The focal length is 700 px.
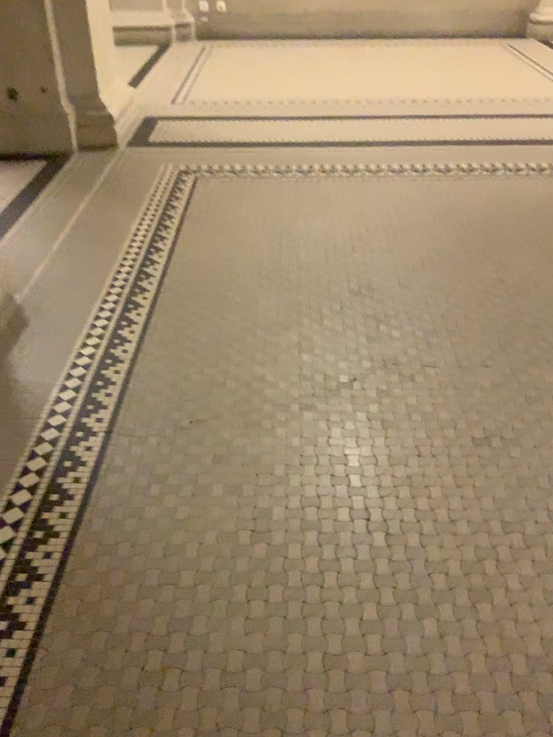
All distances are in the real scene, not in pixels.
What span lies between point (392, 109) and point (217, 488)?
12.3 ft

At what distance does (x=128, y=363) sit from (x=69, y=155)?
2.38 metres

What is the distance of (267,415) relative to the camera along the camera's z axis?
6.64ft

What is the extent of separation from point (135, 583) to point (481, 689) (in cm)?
74

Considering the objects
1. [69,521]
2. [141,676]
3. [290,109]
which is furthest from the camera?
[290,109]

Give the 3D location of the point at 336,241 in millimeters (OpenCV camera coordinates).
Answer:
(262, -557, 3053)

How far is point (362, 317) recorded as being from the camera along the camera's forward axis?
2499 mm

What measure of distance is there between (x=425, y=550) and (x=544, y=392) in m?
0.76

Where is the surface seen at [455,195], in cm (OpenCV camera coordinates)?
(91, -88, 354)

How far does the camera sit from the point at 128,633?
55.7 inches

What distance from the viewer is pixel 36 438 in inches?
76.3

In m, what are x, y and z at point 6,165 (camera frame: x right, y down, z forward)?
(-1.55, -1.17, 4.00)

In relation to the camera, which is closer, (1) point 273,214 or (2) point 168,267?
(2) point 168,267

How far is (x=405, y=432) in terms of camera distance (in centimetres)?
195

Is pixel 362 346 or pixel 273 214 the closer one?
pixel 362 346

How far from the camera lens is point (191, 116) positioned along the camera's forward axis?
477 cm

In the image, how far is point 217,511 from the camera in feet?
5.58

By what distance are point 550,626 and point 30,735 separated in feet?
3.36

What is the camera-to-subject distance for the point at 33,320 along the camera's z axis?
2.49m

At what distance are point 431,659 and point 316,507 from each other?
0.46m

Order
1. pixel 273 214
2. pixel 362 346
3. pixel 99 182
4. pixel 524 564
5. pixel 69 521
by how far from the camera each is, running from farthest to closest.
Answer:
pixel 99 182, pixel 273 214, pixel 362 346, pixel 69 521, pixel 524 564

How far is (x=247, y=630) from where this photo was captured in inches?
55.9

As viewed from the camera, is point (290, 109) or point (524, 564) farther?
point (290, 109)
